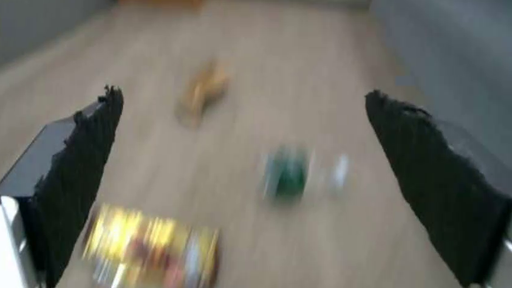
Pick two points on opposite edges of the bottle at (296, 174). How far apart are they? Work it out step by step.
True size ≈ 16.5 cm
Edge pixels: (262, 172), (346, 179)
Size in the image = √((346 − 262)² + (179 − 172)²) = 84 px
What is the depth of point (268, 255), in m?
0.46
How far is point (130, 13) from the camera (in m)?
1.35
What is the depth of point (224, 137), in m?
0.69
